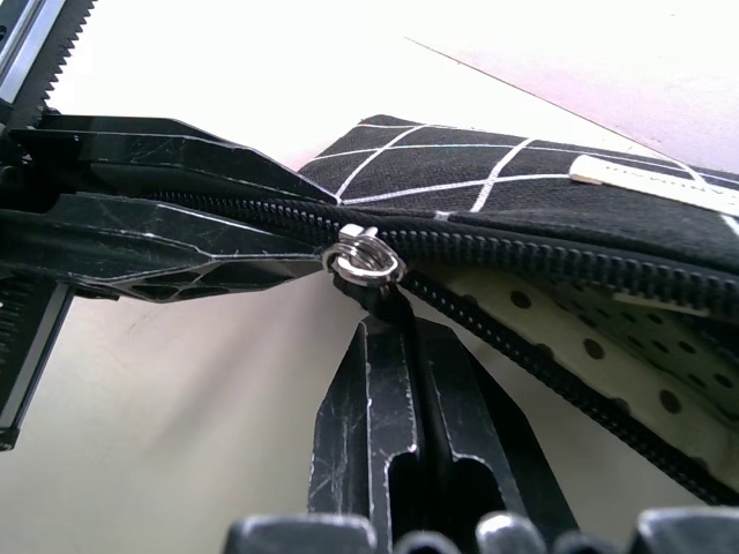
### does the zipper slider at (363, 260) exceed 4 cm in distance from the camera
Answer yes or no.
Yes.

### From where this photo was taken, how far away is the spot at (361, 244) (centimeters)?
7.3

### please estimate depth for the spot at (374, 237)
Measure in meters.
0.073

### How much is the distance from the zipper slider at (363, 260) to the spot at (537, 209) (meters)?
0.029

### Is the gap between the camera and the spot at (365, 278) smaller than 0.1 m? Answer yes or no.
Yes.

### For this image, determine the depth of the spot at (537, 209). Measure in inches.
2.8

